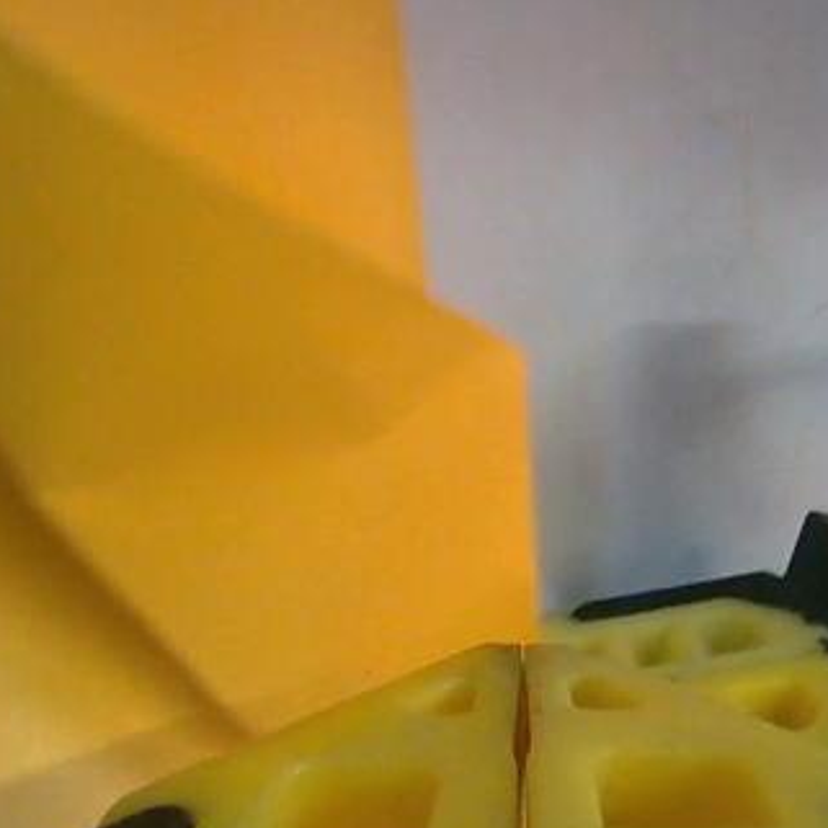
Relative to the jaws, the side-to-side position of the folded sheet at 68,346 is 4 cm left.
From where the picture was taken, the folded sheet at 68,346 is about 9 cm away.
In the camera picture, the jaws need to travel toward the folded sheet at 68,346 by going up.
